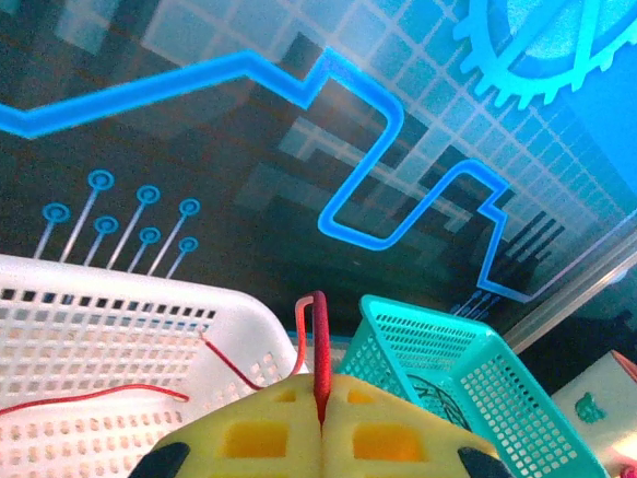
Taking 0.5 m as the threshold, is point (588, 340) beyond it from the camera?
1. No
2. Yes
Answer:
2
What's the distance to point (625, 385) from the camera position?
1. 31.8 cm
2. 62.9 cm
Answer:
2
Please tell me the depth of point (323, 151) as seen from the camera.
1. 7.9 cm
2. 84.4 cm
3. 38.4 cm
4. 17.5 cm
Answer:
3
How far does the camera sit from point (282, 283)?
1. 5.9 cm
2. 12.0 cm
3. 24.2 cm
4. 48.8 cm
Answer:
4
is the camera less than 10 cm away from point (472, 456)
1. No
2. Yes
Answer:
2
